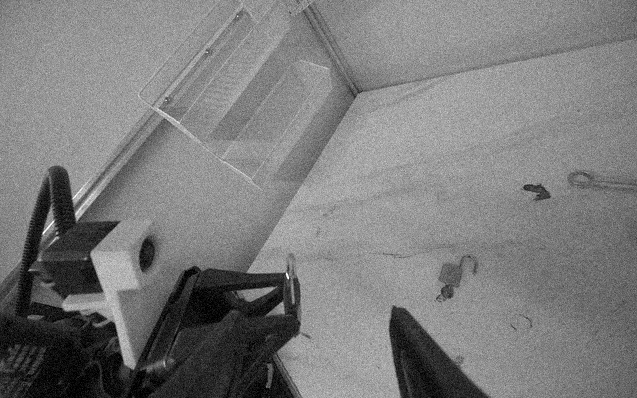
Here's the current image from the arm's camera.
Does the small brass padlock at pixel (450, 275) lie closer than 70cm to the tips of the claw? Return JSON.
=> {"estimate": true}
